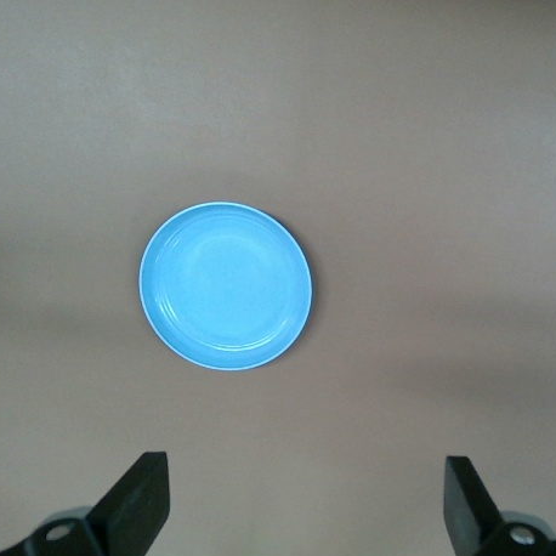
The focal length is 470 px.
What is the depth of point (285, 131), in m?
0.517
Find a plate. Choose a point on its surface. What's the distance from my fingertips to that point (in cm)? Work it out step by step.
Where the fingertips would meet: pixel (310, 464), depth ≈ 16.4 cm
Plate: pixel (223, 273), depth ≈ 54.9 cm
Ahead = object depth − fingertip depth = 54.9 − 16.4 = 38.5 cm
Right of the fingertips ≈ -12.7 cm
Down from the fingertips ≈ -8.3 cm
Distance = √(ahead² + right² + down²) = √(38.5² + (-12.7)² + (-8.3)²) = 41.4 cm
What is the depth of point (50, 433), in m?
0.602
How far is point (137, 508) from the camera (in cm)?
12.7
